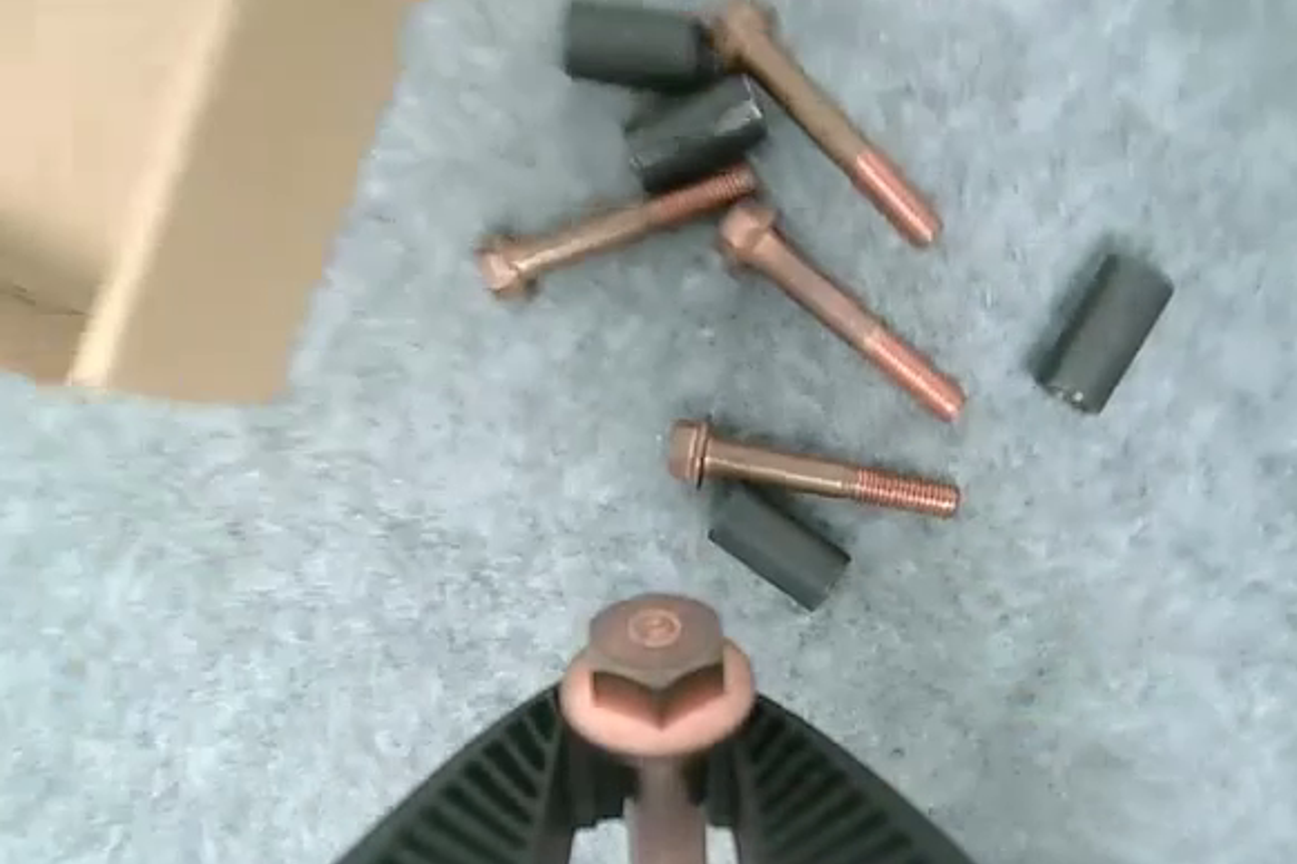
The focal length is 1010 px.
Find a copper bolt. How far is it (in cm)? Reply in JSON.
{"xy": [751, 240], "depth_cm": 24.9}
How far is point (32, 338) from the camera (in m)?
0.260
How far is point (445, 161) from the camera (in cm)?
27.5
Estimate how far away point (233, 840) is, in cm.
30.1
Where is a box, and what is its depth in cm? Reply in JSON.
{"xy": [186, 132], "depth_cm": 21.3}
